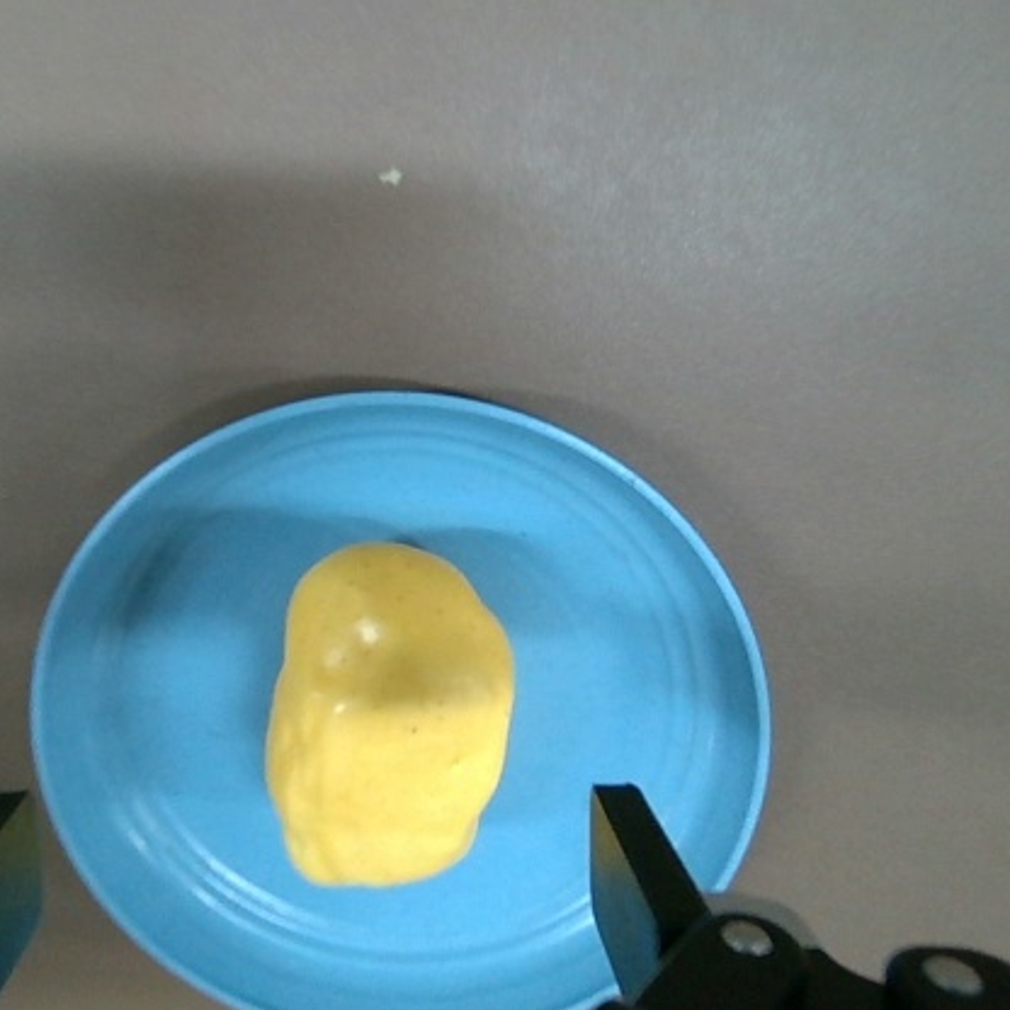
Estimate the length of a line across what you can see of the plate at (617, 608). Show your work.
Physical size: about 19.1 cm
Edges: (32, 716), (768, 716)
Apparent size = 768 - 32 = 736 px
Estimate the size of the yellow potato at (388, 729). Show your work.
Physical size: about 8.1 cm
Edges: (366, 884), (414, 550)
Apparent size = sqrt((414 - 366)^2 + (884 - 550)^2) = 337 px
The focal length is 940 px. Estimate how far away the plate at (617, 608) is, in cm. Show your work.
Distance from the camera = focal length * physical size / apparent size = 940 * 19.1 / 736 = 24.4 cm
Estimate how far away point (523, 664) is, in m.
0.25
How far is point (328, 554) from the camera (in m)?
0.24
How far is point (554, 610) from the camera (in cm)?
24.6
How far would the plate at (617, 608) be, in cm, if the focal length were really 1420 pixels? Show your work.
Distance from the camera = focal length * physical size / apparent size = 1420 * 19.1 / 736 = 36.9 cm
